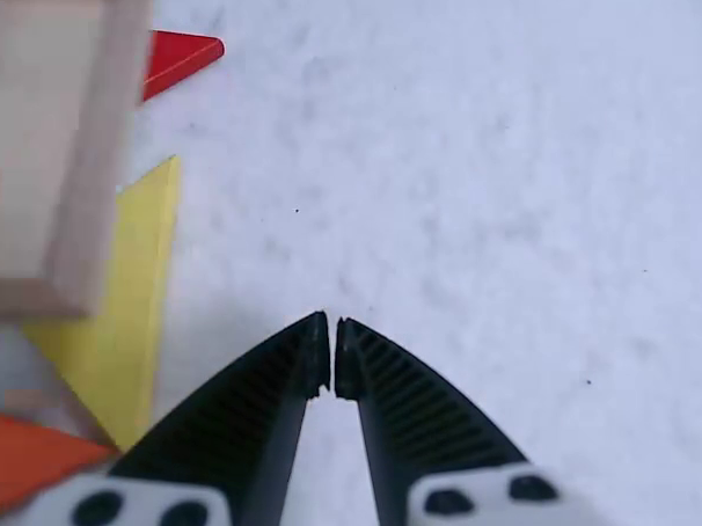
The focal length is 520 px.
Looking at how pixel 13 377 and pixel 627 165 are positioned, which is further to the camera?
pixel 627 165

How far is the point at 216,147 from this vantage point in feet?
0.63

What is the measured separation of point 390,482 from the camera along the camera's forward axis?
0.282ft

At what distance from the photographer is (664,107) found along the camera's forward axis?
203 mm

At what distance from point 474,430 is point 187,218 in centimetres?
12.5

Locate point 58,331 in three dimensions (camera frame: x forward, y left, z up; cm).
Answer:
(15.7, 8.6, -2.0)

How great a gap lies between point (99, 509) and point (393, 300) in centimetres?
11.3

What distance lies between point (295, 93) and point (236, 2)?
50 mm

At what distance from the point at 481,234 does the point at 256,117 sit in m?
0.09

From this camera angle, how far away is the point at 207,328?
0.17 meters

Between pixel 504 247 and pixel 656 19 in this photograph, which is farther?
pixel 656 19

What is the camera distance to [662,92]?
205 mm

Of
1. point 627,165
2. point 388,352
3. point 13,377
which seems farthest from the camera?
point 627,165

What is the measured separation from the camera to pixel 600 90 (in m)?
0.20

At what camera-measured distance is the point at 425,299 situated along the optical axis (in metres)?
0.17

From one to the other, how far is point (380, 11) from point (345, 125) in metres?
0.06

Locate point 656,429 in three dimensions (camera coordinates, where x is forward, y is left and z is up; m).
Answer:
(0.161, -0.095, -0.052)

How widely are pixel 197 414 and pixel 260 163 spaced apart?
0.11m

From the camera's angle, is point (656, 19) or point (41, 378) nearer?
point (41, 378)

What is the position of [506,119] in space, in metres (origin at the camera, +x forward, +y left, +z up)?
(0.199, -0.060, 0.055)

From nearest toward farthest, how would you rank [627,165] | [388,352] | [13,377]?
[388,352] → [13,377] → [627,165]

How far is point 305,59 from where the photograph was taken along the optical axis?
20.5 centimetres

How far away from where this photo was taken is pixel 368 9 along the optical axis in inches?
8.46
